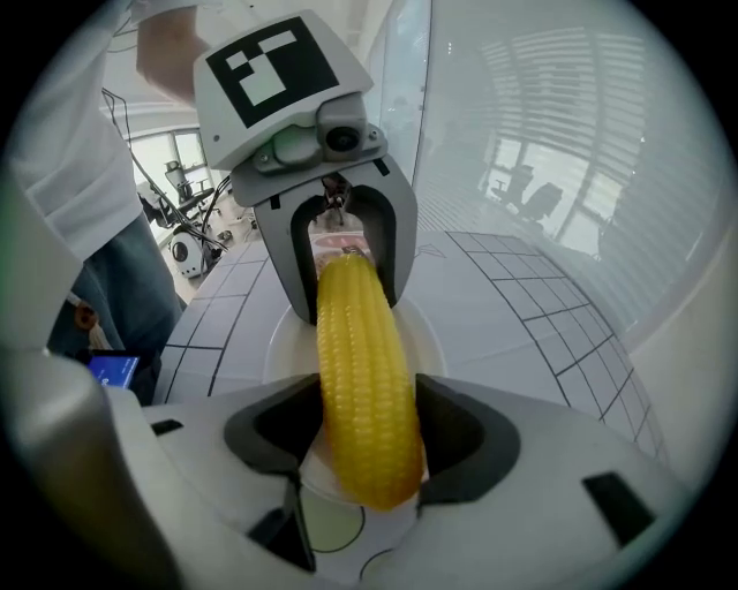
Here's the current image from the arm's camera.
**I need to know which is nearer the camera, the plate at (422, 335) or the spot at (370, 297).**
The spot at (370, 297)

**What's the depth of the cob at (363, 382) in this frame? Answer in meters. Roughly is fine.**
0.07 meters

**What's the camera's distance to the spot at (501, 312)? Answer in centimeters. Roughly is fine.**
16 centimeters

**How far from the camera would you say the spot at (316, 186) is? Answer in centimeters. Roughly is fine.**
10 centimeters

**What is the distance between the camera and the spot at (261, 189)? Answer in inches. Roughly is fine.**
3 inches

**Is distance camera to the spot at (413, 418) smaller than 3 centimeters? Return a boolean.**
False

